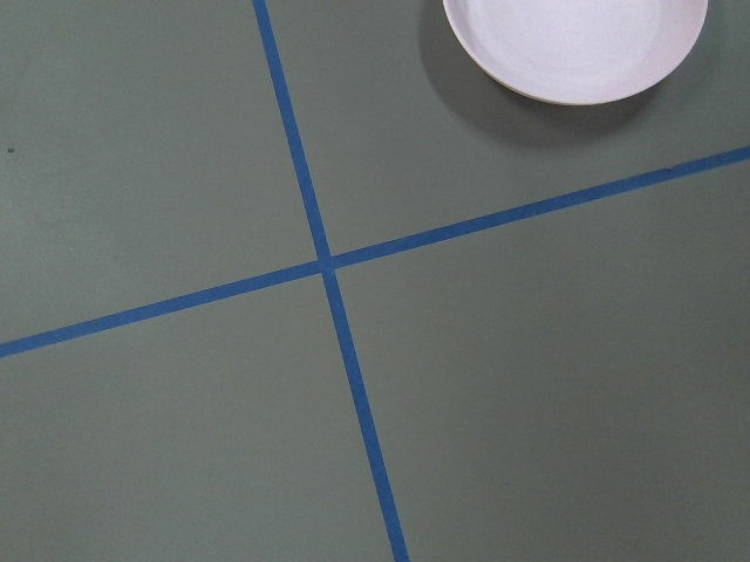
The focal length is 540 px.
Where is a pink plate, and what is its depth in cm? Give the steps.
Position in the image: (558, 52)
Endpoints: (468, 52), (688, 52)
Span in the image = 688 - 468 = 220 px
Physical span ≈ 15.9 cm
Depth = focal length · physical span / span in the image = 540 · 15.9 / 220 = 39.0 cm
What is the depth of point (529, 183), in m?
0.407
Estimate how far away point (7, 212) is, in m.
0.413
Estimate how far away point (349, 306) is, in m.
0.398
